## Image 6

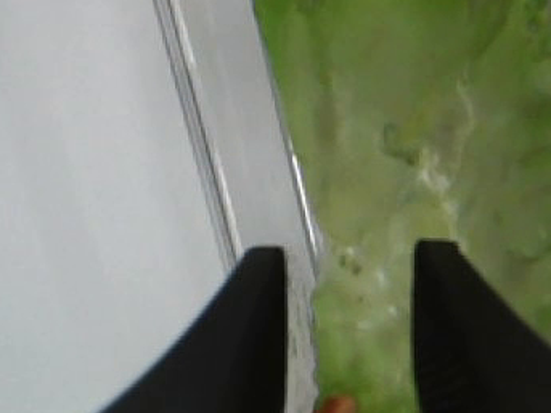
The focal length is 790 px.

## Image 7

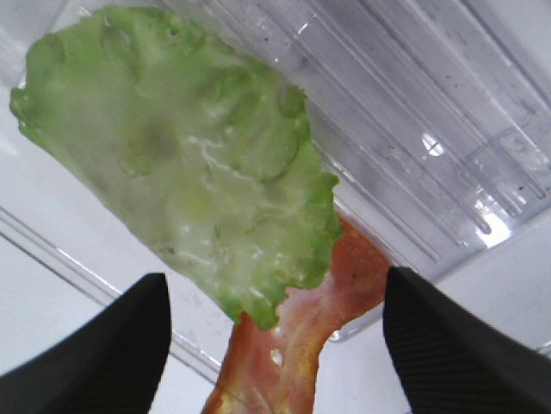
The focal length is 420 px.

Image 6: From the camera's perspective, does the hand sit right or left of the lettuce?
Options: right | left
left

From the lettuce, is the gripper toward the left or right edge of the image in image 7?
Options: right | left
right

